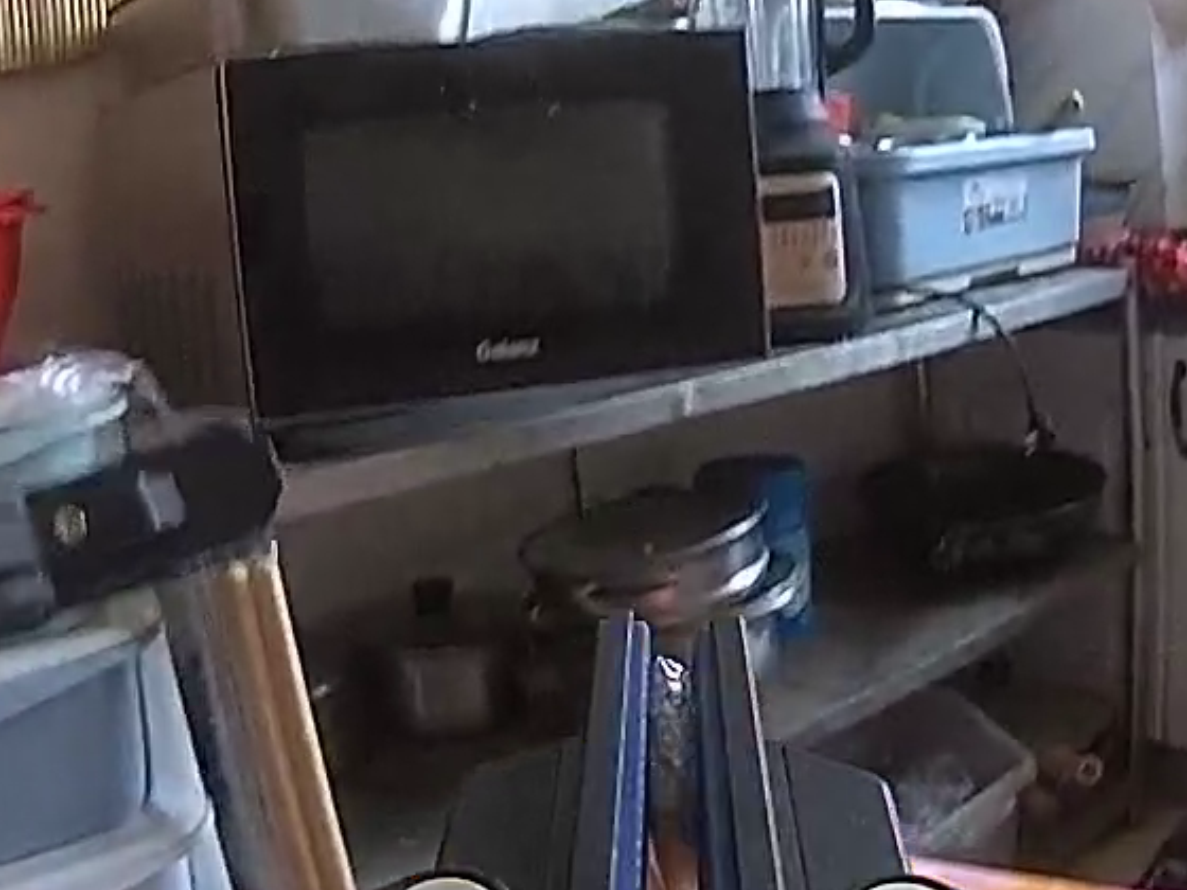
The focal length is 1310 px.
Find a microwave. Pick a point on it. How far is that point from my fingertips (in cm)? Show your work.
Where the fingertips would meet: at (677, 695), depth: about 12.9 cm
Microwave: at (342, 229), depth: about 88.3 cm
Forward = object depth - fingertip depth = 88.3 - 12.9 = 75.4 cm
Right of the fingertips: about -22.5 cm
Down from the fingertips: about -11.1 cm
Distance = sqrt(forward^2 + right^2 + down^2) = sqrt(75.4^2 + (-22.5)^2 + (-11.1)^2) = 79.5 cm
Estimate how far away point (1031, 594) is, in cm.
145.5
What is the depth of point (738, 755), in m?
0.099
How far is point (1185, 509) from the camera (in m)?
1.586
